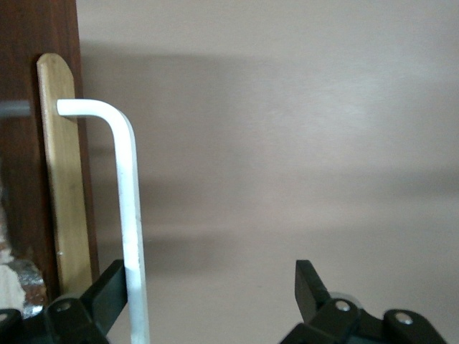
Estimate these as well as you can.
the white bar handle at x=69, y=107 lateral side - left
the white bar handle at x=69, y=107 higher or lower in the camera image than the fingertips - higher
